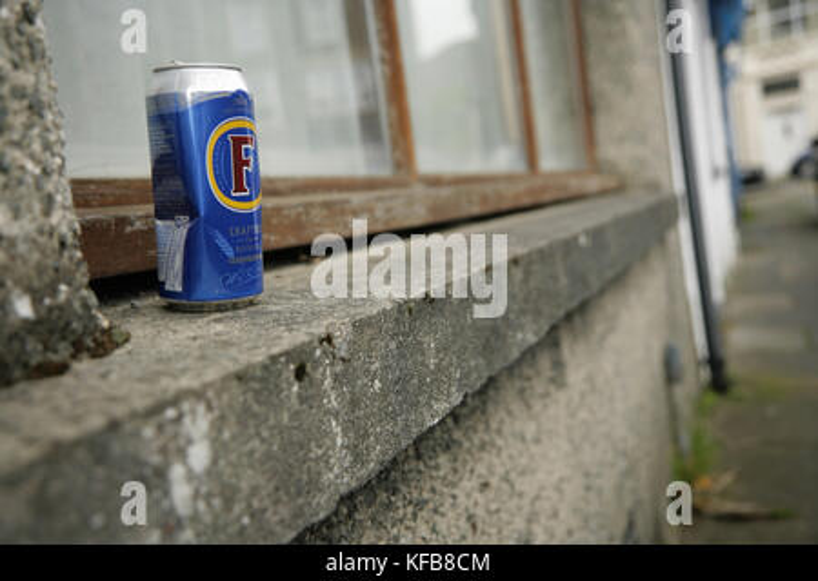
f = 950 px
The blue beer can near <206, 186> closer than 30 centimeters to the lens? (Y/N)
N
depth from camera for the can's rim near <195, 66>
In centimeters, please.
58.1 centimeters
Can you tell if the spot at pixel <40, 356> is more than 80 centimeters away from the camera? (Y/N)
N
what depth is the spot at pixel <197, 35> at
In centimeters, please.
86.9 centimeters
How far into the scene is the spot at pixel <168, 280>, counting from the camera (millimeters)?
611 millimeters
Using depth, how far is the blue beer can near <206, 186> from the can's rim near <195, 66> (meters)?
0.073 meters
